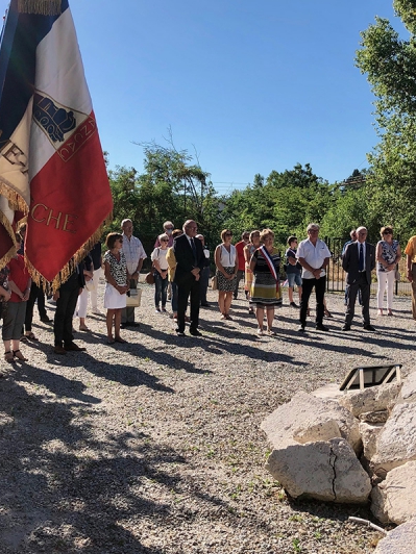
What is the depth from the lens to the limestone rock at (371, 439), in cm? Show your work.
Opposite edges: (378, 424), (367, 460)
Physical span across the view ≈ 31.0 cm
Span in pixels = √((378 - 367)² + (460 - 424)²) = 38 px
Focal length ≈ 540 px
Depth = focal length · physical span / span in pixels = 540 · 31.0 / 38 = 440.5 cm
